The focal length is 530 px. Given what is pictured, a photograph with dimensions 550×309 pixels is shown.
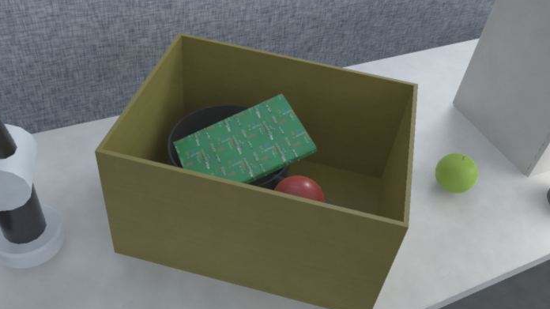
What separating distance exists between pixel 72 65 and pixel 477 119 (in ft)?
2.85

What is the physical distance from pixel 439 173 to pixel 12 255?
0.72m

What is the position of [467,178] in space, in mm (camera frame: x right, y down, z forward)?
(341, 43, 941)

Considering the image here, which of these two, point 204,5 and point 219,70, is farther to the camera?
point 204,5

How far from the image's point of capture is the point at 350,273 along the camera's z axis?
71.9 centimetres

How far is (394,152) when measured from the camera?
88.6 centimetres

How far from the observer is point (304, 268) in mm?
735

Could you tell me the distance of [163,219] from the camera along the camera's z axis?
0.73 m

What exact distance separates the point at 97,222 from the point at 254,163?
0.952 feet

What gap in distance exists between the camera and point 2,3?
3.229 ft

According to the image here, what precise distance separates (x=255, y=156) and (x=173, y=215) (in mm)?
147

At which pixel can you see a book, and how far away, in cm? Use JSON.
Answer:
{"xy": [248, 143], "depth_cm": 79.7}

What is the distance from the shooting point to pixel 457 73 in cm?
127.4

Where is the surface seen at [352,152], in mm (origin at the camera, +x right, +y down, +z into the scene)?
(140, -4, 964)

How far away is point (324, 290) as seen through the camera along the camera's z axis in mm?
760

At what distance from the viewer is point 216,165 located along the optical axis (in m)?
0.78
